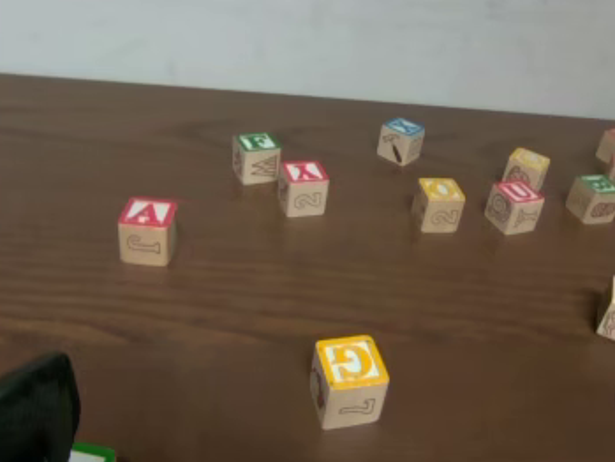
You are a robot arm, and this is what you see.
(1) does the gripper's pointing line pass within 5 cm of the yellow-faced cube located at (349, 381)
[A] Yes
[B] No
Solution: B
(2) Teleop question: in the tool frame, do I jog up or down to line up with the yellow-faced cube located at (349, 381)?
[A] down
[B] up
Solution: A
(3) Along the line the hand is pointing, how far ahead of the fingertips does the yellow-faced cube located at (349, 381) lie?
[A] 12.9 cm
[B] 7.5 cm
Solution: A
